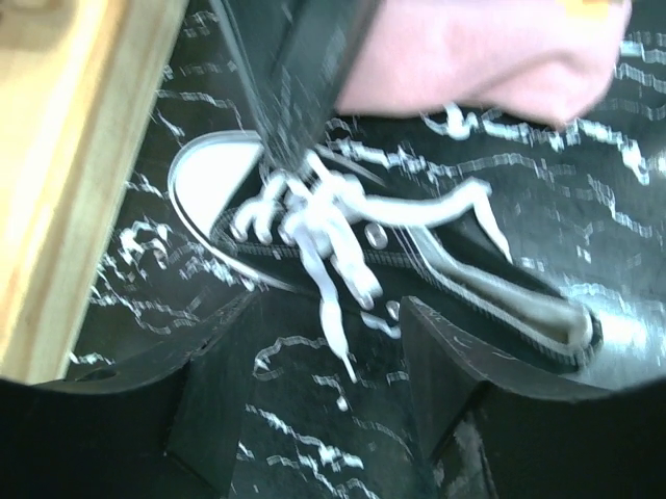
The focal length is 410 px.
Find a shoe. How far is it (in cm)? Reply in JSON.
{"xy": [368, 246], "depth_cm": 19.6}
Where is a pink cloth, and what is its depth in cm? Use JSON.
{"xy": [535, 59], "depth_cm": 22.6}
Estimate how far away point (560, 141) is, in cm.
24.0
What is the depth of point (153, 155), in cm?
31.1
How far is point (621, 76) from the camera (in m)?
0.238
